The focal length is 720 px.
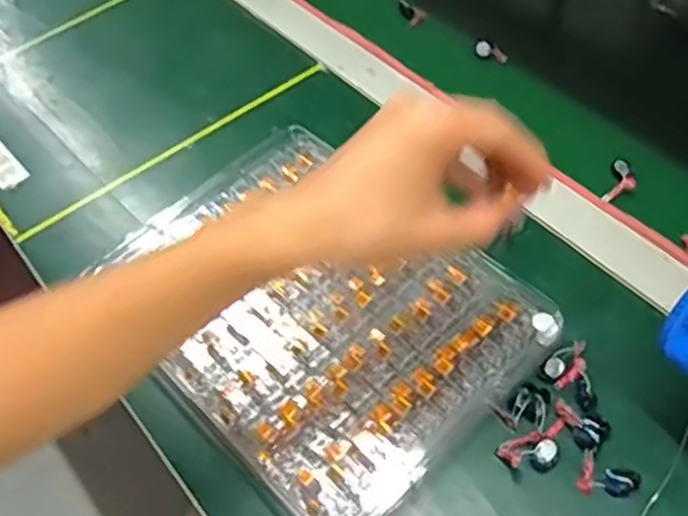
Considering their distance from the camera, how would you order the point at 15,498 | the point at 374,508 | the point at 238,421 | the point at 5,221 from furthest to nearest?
1. the point at 15,498
2. the point at 5,221
3. the point at 238,421
4. the point at 374,508

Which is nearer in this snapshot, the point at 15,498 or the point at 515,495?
the point at 515,495

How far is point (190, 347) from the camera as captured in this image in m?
0.460

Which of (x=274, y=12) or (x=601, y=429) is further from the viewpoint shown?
(x=274, y=12)

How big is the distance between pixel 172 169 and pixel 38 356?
11.86 inches

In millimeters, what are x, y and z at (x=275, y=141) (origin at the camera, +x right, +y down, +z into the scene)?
(-52, -89, 563)

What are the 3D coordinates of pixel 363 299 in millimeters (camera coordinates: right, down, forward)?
(13, 27, 465)

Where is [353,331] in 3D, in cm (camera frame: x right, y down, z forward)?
(0.6, 4.6, 45.2)

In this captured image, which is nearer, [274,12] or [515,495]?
[515,495]

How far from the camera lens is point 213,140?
0.635m

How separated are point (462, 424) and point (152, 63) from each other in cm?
48.0

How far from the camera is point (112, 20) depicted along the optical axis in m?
0.766

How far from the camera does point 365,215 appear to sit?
1.112ft

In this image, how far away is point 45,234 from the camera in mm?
593

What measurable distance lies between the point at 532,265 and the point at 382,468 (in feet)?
0.611

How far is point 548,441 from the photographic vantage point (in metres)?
0.407

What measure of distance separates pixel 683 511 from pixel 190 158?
0.462 meters

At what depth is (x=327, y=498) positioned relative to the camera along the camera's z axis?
395 mm

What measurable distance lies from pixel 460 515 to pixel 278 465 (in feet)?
0.349

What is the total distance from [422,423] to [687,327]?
0.509ft

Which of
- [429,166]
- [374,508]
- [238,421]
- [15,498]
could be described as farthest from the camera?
[15,498]

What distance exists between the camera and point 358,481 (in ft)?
1.300

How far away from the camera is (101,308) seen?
13.76 inches
